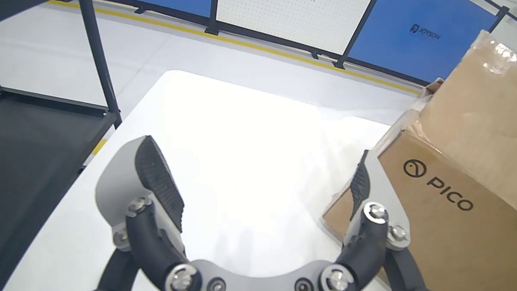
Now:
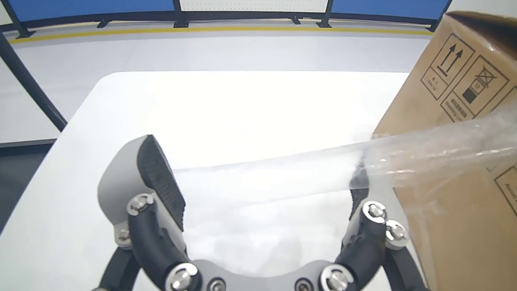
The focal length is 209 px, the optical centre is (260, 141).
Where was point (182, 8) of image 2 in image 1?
[217, 18]
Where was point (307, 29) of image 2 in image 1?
[324, 65]
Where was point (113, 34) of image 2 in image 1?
[148, 22]
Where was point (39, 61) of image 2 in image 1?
[74, 27]
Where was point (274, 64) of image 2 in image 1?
[287, 89]
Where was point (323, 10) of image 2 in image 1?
[341, 53]
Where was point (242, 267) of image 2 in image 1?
[258, 225]
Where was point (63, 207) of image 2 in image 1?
hidden
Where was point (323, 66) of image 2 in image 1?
[329, 102]
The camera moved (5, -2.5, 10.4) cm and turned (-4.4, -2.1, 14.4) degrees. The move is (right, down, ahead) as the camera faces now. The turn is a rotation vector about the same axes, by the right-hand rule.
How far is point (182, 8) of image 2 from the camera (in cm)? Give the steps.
Match in image 1: (217, 18)
Lens distortion: small
Without the rotation = (217, 18) rotated by (4.4, 2.1, -14.4) degrees = (191, 11)
Disparity in x = 191 - 182 = 9 px, too small to triangulate
Estimated depth: about 191.9 cm
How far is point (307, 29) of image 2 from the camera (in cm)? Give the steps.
Match in image 1: (324, 65)
Lens distortion: small
Without the rotation = (324, 65) rotated by (4.4, 2.1, -14.4) degrees = (311, 30)
Disparity in x = 311 - 307 = 4 px, too small to triangulate
Estimated depth: about 212.7 cm
